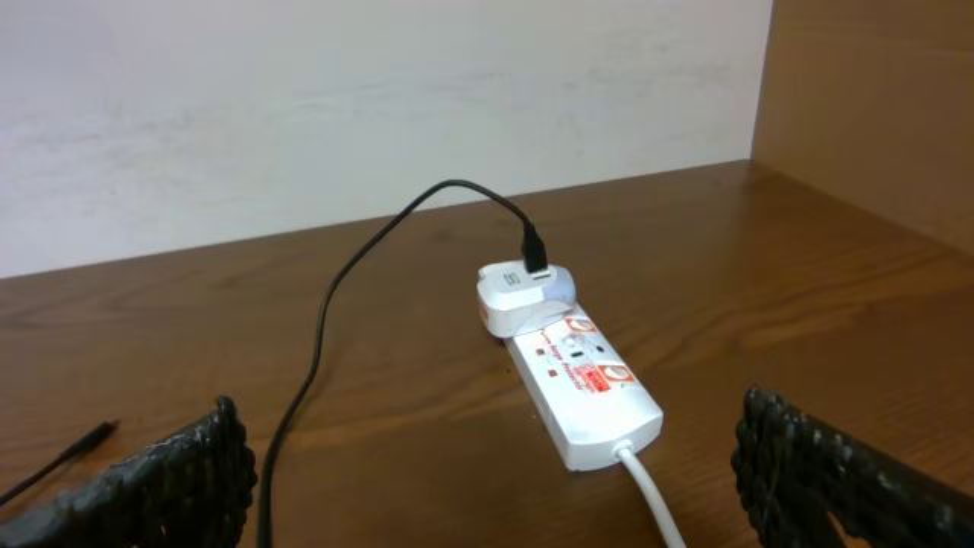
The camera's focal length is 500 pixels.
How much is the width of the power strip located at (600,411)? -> 63mm
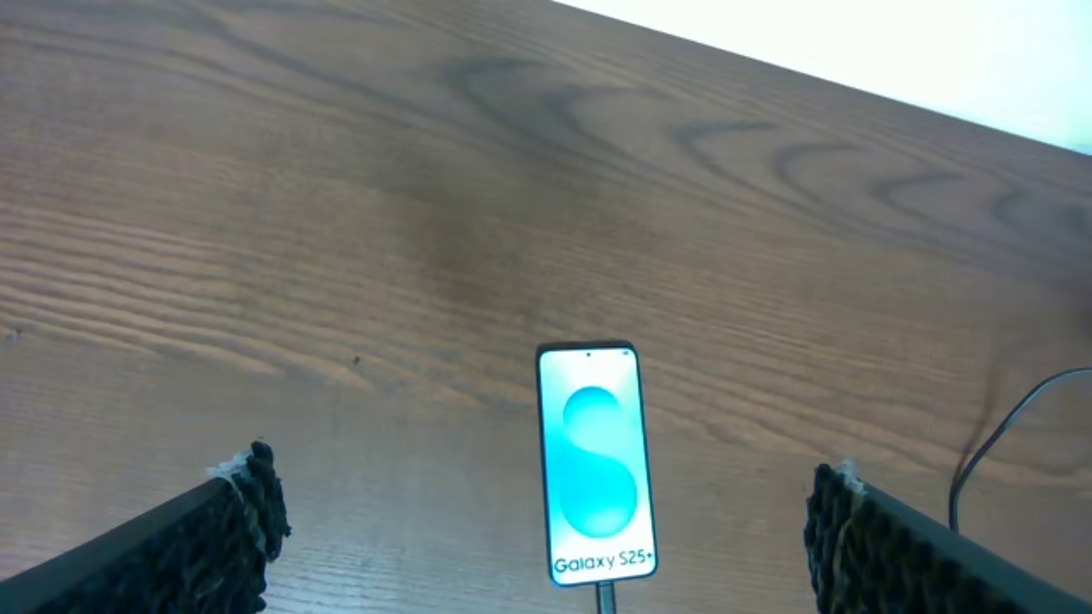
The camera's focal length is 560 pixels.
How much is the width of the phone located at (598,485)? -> 75mm
